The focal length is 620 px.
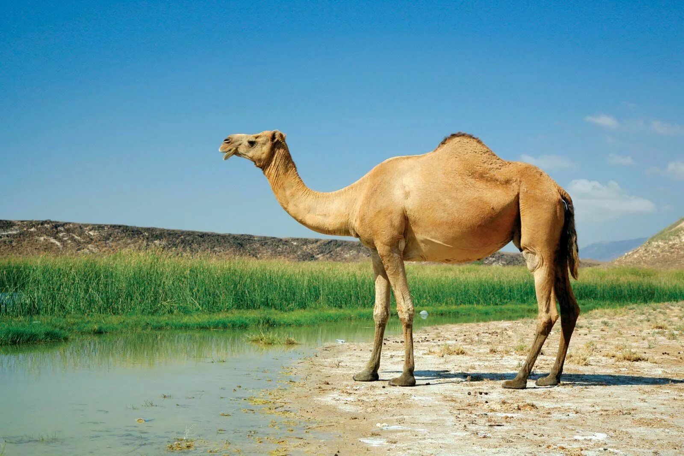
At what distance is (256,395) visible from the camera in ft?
26.5

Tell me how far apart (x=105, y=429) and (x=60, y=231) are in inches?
1254

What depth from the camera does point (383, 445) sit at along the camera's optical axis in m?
5.64

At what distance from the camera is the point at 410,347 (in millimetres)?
8945

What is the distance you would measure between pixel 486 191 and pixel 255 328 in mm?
9473

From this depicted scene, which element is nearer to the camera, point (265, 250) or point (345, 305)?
point (345, 305)

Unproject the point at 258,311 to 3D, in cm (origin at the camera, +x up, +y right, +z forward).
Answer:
(-256, -256, 1914)

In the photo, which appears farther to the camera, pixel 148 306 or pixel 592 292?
pixel 592 292

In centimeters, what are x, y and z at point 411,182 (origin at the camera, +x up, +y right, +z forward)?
(68, 103, 917)

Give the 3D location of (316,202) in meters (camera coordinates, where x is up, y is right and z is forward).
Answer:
(0.40, -0.41, 9.95)

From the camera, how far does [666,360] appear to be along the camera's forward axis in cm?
1077

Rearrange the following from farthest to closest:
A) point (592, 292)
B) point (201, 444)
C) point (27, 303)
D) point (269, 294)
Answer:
point (592, 292) > point (269, 294) > point (27, 303) > point (201, 444)

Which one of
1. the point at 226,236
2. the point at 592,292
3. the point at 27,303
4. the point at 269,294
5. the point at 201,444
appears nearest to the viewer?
the point at 201,444

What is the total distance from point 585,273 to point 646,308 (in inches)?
514

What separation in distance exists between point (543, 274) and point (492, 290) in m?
19.3

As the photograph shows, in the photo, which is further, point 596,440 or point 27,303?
point 27,303

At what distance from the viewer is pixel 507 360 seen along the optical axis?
36.6ft

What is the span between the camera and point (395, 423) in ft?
21.4

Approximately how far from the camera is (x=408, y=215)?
30.0 feet

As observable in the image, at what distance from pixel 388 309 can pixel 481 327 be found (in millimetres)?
8531

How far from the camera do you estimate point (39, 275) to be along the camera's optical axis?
16.8m

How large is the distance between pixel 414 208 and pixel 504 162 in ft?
4.98

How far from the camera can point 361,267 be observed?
28906 mm
